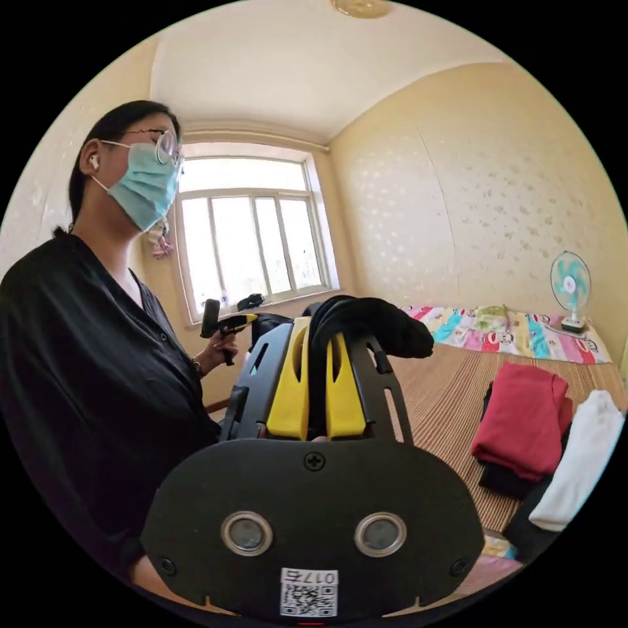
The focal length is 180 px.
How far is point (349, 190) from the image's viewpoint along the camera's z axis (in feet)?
6.251

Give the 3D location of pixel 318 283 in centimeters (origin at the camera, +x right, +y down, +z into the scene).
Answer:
(3.6, -48.0, 229.0)

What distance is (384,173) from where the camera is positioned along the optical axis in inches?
57.87

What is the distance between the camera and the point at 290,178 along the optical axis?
1.917 meters

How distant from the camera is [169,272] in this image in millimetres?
1323

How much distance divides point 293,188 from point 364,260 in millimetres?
1284

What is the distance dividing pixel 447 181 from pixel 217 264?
7.480ft

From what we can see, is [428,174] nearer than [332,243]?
Yes

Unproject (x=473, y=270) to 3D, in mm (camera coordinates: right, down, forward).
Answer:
(1317, -424, 1147)

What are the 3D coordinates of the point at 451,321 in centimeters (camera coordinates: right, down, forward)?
(100.7, 0.0, 114.4)

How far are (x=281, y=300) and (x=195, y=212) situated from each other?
1.325m

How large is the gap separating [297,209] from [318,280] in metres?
0.963

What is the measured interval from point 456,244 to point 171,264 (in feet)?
8.300

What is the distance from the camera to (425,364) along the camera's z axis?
0.766 meters

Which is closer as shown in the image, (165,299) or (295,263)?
(165,299)

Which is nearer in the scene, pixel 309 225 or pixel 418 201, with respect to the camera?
pixel 418 201

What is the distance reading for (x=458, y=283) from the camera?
129.3cm

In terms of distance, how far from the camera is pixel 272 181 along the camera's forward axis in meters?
1.812

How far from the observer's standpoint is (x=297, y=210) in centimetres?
204.3

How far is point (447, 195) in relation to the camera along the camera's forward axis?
3.603 feet

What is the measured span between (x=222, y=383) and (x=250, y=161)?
252.1 cm
